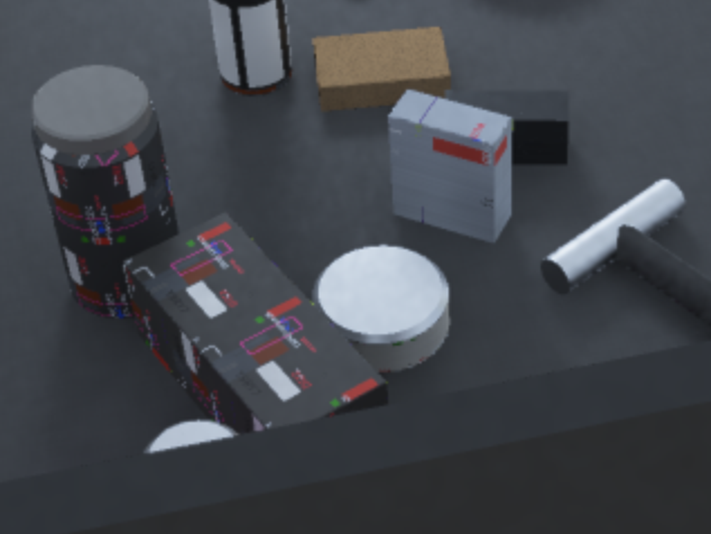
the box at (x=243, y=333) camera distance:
101 centimetres
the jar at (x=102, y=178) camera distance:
102 centimetres
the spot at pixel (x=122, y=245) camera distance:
106 centimetres
